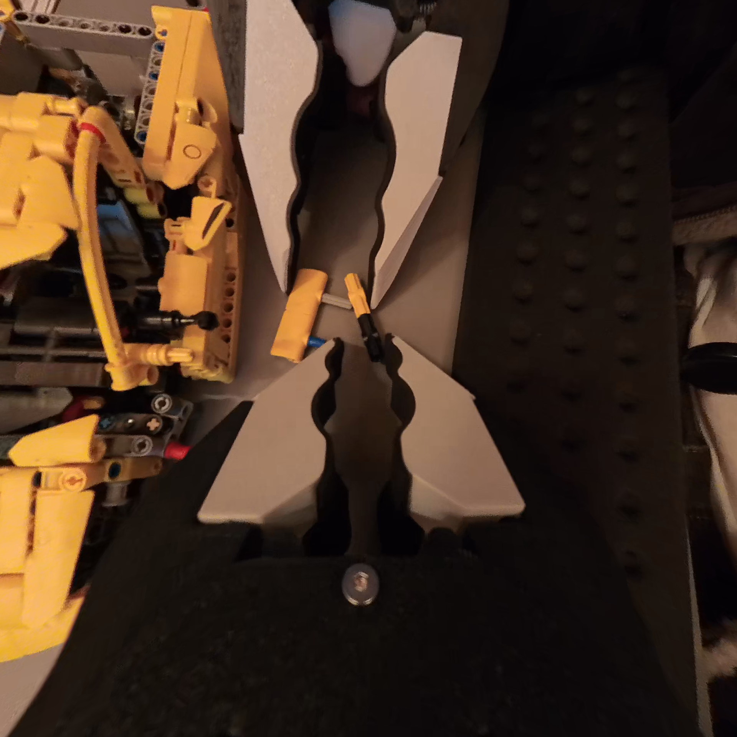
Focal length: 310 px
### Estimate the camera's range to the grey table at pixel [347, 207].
0.18m.

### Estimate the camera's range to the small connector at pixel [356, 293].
0.16m.

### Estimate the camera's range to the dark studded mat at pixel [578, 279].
0.15m.

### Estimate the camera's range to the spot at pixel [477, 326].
0.15m.

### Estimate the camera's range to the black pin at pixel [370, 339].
0.15m.

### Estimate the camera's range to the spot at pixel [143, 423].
0.12m.

